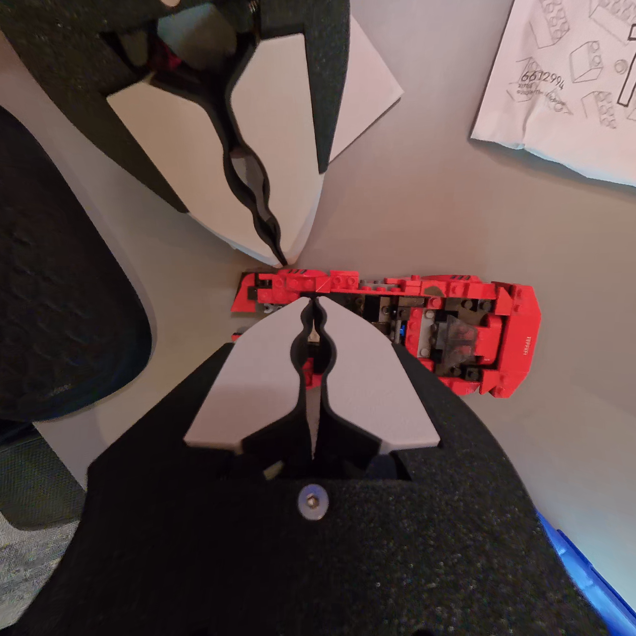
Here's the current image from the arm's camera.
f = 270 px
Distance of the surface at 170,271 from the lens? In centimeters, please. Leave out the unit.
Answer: 16.7
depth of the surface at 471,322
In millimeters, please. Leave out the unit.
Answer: 149
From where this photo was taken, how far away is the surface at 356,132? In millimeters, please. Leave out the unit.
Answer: 149
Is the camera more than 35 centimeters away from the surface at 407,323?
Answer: nope
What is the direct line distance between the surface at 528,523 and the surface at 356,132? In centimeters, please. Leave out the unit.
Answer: 17.4
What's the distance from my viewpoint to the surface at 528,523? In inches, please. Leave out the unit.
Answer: 2.0
